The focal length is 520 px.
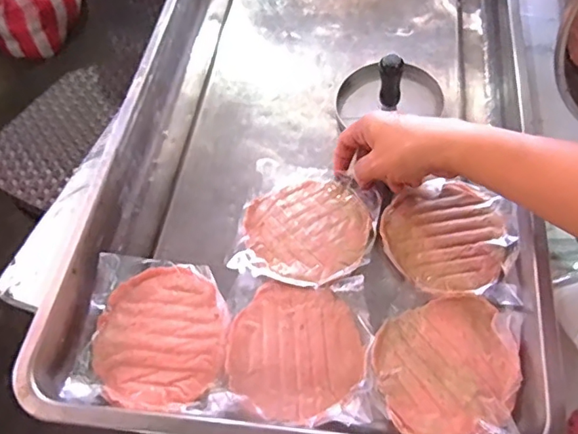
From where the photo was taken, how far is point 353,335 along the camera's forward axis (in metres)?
0.421

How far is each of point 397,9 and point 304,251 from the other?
0.337 meters

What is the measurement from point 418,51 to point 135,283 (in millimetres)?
385

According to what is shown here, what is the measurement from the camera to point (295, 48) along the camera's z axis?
59.7 cm

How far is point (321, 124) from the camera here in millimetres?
533

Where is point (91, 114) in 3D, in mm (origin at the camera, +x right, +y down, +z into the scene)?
(-357, -188, 972)

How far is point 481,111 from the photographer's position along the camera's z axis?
21.20 inches

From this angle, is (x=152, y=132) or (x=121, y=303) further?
(x=152, y=132)

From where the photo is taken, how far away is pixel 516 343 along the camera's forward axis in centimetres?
39.8

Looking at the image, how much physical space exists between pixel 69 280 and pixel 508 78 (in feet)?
1.514

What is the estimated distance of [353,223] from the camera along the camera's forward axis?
18.36 inches

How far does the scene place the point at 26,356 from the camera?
408 millimetres

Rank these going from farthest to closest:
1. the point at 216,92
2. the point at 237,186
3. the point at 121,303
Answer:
the point at 216,92
the point at 237,186
the point at 121,303

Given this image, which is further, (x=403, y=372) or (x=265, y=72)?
(x=265, y=72)

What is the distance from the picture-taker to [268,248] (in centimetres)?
46.3

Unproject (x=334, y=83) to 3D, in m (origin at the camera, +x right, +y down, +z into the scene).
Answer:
(0.050, -0.147, 0.568)

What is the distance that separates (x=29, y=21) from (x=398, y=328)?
5.080 feet

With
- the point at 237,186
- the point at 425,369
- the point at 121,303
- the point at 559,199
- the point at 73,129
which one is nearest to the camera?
the point at 559,199

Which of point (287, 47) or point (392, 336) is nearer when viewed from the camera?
point (392, 336)

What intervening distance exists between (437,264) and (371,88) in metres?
0.214

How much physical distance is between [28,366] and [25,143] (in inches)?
24.46

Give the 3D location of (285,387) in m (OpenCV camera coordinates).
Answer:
(-0.002, 0.130, 0.407)

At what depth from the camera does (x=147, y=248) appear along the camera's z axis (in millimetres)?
506
